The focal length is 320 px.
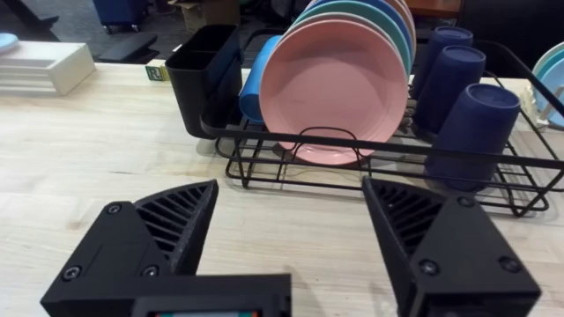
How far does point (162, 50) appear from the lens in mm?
2917

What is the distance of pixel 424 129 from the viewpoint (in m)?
0.454

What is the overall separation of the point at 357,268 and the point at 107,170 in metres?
0.329

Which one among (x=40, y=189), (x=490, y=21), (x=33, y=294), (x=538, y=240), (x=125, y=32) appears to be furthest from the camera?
(x=125, y=32)

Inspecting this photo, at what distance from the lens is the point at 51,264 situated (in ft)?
1.025

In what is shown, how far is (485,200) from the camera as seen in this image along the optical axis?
37.6 cm

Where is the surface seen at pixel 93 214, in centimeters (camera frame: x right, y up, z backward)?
(-21.6, -6.8, -36.1)

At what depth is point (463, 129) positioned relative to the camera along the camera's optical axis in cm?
32.9

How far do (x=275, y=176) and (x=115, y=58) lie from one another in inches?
35.51

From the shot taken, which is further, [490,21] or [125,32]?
[125,32]

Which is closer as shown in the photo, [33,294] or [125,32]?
[33,294]

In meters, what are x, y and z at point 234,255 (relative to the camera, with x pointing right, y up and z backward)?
(-0.051, -0.101, -0.320)

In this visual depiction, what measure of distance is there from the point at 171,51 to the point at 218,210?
2887 mm

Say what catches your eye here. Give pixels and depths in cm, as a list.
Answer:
- tall black utensil cup [200,75]: 34.8 cm

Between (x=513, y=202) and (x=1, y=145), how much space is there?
2.200ft

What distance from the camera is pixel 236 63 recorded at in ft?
1.519

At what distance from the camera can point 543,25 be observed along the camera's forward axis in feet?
3.946

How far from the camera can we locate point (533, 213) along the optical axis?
361 millimetres
